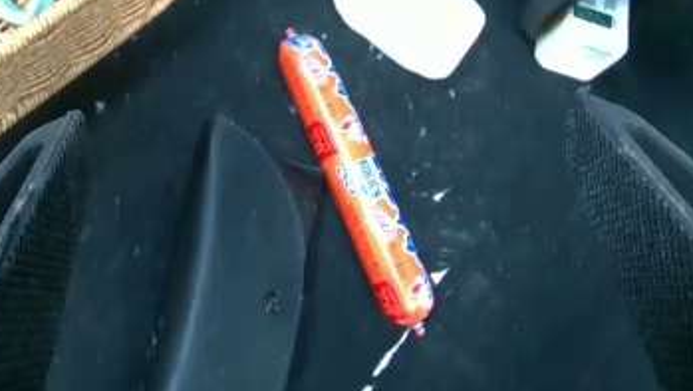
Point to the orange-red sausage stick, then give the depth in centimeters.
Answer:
(352, 179), 32.9 centimeters

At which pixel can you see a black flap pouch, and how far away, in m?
[229,308], 0.280 m

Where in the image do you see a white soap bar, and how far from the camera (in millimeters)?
(410,10), 393 millimeters

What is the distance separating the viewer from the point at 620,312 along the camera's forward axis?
378mm

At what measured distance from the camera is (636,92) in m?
0.434

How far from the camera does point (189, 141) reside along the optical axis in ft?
1.099

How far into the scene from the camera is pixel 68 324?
11.49 inches

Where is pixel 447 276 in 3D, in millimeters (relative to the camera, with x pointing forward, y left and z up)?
(355, -53, -43)

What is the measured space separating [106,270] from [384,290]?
0.446ft

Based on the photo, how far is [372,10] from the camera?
15.28 inches

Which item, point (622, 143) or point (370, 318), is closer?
point (622, 143)

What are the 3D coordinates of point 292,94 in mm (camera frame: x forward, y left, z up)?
(354, 30, 57)

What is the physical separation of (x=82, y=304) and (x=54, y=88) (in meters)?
0.114

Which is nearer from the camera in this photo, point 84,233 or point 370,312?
point 84,233

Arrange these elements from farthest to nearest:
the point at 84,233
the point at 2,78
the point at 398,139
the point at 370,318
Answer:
the point at 398,139
the point at 370,318
the point at 84,233
the point at 2,78

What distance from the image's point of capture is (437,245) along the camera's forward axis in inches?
14.12

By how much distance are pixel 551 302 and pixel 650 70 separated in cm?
18.5

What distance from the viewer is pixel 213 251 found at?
283 millimetres

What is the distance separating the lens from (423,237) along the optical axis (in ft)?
1.174

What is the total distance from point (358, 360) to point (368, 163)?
0.098 m
